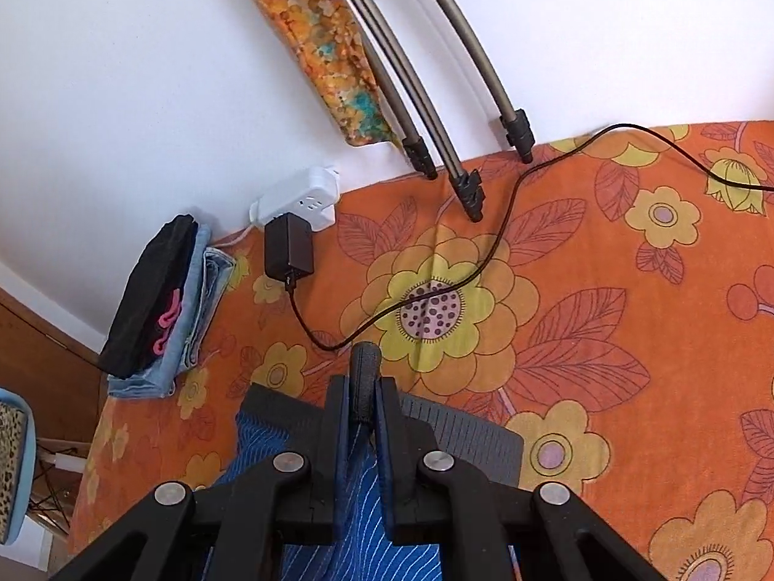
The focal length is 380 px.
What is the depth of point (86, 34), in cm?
28.6
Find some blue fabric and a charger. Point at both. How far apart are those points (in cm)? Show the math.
Blue fabric: pixel (211, 268), depth ≈ 50.8 cm
Charger: pixel (290, 260), depth ≈ 37.8 cm
Offset in the image plane ≈ 13.7 cm
Depth offset = 50.8 − 37.8 = 13.0 cm
Straight-line distance = √(offset in the image plane² + depth offset²) = √(13.7² + 13.0²) = 18.9 cm
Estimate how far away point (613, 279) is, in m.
0.225
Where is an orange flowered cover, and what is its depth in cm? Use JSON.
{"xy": [652, 323], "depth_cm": 19.3}
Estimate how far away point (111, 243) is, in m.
0.709
